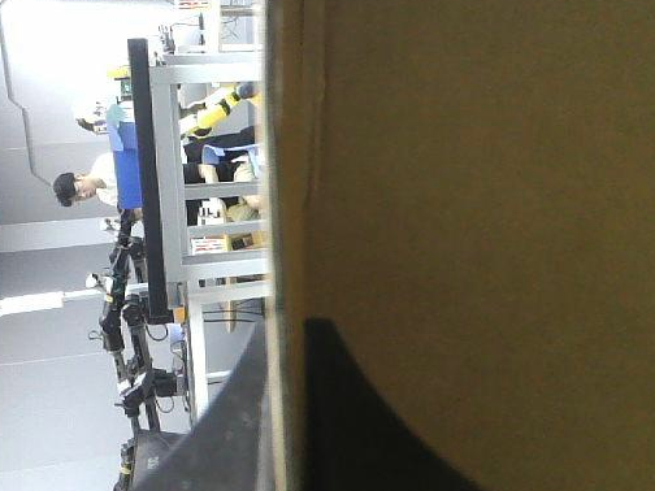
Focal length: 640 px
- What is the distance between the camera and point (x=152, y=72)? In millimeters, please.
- Around 1756 mm.
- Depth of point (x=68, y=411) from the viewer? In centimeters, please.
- Around 374.1 cm.
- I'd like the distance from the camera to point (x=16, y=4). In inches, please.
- Around 184.4 in.
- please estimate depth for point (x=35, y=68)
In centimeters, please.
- Around 490.3 cm.
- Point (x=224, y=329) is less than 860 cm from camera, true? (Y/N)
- Y.
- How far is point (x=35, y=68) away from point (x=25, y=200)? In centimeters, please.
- Around 112.3 cm.
